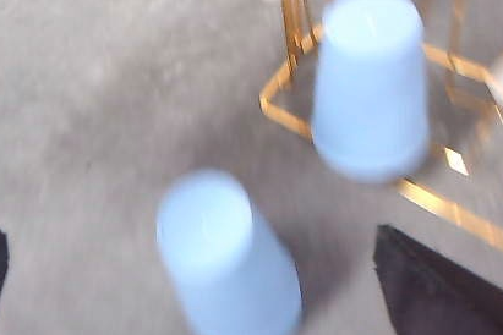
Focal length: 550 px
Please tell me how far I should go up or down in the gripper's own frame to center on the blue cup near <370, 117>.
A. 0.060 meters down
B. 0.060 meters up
A

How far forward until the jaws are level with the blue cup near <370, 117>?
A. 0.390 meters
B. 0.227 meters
B

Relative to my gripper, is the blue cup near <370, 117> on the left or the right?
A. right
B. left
A

